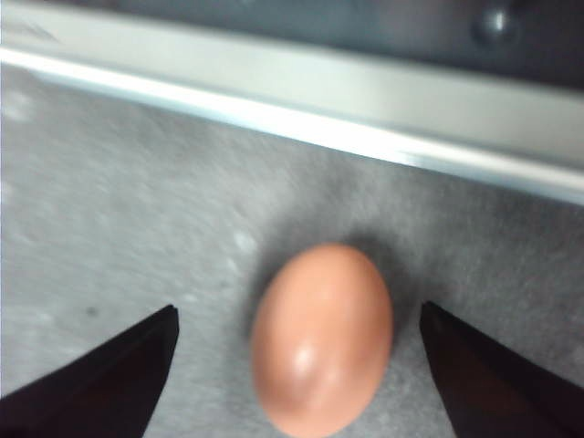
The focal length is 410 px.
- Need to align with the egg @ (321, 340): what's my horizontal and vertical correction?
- 6 mm right, 5 mm down
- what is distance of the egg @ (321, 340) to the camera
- 120 mm
